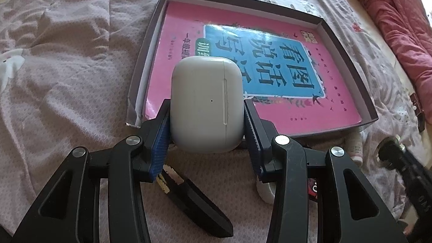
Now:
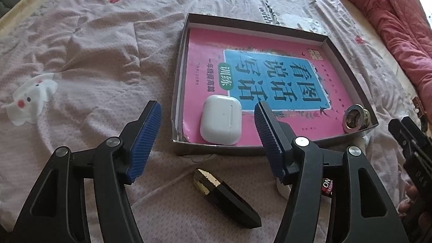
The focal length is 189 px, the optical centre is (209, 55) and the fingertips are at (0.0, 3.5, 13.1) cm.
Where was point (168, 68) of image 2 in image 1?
[138, 42]
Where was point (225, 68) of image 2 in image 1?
[203, 44]
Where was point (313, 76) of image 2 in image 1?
[306, 60]
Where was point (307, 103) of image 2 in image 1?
[297, 89]
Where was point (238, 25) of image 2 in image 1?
out of view
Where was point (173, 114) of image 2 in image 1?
[132, 92]
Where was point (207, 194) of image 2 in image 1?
[167, 193]
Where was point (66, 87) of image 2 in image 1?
[31, 63]
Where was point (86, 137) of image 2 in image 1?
[44, 117]
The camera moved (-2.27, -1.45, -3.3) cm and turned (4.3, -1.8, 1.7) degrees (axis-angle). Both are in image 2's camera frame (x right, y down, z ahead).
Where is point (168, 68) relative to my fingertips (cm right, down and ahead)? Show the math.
In image 1: (138, 42)
Lens distortion: too large to triangulate
Depth ≈ 25.3 cm
Right of the camera = (x − centre x) × depth ÷ focal length = (168 − 209) × 25.3 ÷ 189 = -5.5 cm
Down from the camera = (y − centre y) × depth ÷ focal length = (68 − 55) × 25.3 ÷ 189 = 1.7 cm
Offset = (right, down, depth) − fingertips = (-5.5, 1.7, 25.3) − (0.0, 3.5, 13.1) = (-5.5, -1.8, 12.2) cm
Would the fingertips close on that exact spot? no
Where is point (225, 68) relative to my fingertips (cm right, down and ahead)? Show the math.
In image 1: (203, 44)
Lens distortion: small
Without the rotation = (203, 44) rotated by (-4.3, 1.8, -1.7) degrees = (209, 58)
Parallax in x = 209 − 225 = -16 px
Pixels from centre = 209 − 209 = 0 px
Depth = (focal length × move right − pixels from centre × move ahead) ÷ parallax = (189 × (-2.27) − 0 × (-3.3)) ÷ (-16) = (-429.03 − 0) ÷ (-16) = -429.03 ÷ (-16) = 26.8 cm
Right of the camera = (x − centre x) × depth ÷ focal length = (225 − 209) × 26.8 ÷ 189 = 2.3 cm
Down from the camera = (y − centre y) × depth ÷ focal length = (68 − 55) × 26.8 ÷ 189 = 1.8 cm
Offset = (right, down, depth) − fingertips = (2.3, 1.8, 26.8) − (0.0, 3.5, 13.1) = (2.3, -1.7, 13.7) cm
Would the fingertips close on that exact spot? no
